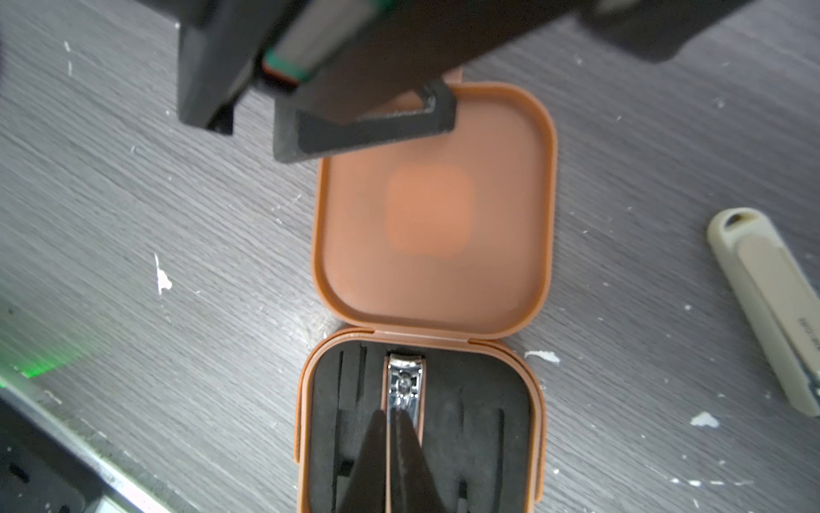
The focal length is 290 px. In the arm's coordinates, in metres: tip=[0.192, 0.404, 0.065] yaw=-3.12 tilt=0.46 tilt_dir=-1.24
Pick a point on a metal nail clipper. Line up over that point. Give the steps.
Metal nail clipper: at (404, 378)
Where the gripper would land: (413, 374)
Error right in the picture ≈ -0.004 m
Error up in the picture ≈ -0.001 m
Picture right, in the arm's axes = (cos(yaw), sin(yaw)) = (cos(-3.12), sin(-3.12)) = (-1.000, -0.022)
Picture up, in the arm's axes = (-sin(yaw), cos(yaw)) = (0.022, -1.000)
Move = error right × picture right + error up × picture up = -0.004 × (-1.000, -0.022) + (-0.001) × (0.022, -1.000) = (0.004, 0.001) m
Goal = tip + move = (0.192, 0.404) + (0.004, 0.001) = (0.196, 0.405) m
Length of the move = √(0.004² + 0.001²) = 0.004 m
Lined up already (within 0.02 m)? 0.004 < 0.02, so yes
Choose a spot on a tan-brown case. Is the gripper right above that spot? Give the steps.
Tan-brown case: at (434, 275)
Where the gripper would land: (413, 374)
Error right in the picture ≈ 0.009 m
Error up in the picture ≈ 0.043 m
Picture right, in the arm's axes = (cos(yaw), sin(yaw)) = (cos(-3.12), sin(-3.12)) = (-1.000, -0.022)
Picture up, in the arm's axes = (-sin(yaw), cos(yaw)) = (0.022, -1.000)
Move = error right × picture right + error up × picture up = 0.009 × (-1.000, -0.022) + 0.043 × (0.022, -1.000) = (-0.008, -0.043) m
Goal = tip + move = (0.192, 0.404) + (-0.008, -0.043) = (0.184, 0.361) m
Length of the move = √((-0.008)² + (-0.043)²) = 0.044 m
Lined up (within 0.02 m)? 0.044 ≥ 0.02, so no
